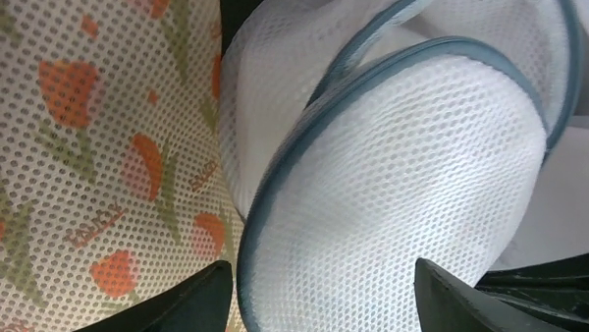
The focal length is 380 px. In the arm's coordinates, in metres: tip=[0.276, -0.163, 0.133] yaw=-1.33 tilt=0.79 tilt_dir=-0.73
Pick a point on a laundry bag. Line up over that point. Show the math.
Laundry bag: pixel (396, 115)
Spot straight below the gripper: (306, 257)
Offset right in the image ≈ 0.037 m
Offset up in the image ≈ 0.054 m
Image right, in the arm's axes = (cos(yaw), sin(yaw)) = (cos(-1.33), sin(-1.33)) = (0.238, -0.971)
Image up, in the arm's axes = (-sin(yaw), cos(yaw)) = (0.971, 0.238)
Move = offset right × image right + offset up × image up = 0.037 × (0.238, -0.971) + 0.054 × (0.971, 0.238) = (0.061, -0.023) m
New position = tip + move = (0.276, -0.163) + (0.061, -0.023) = (0.337, -0.186) m
Length of the move = √(0.061² + (-0.023)²) = 0.065 m
Lined up already (within 0.02 m)? 0.065 ≥ 0.02, so no
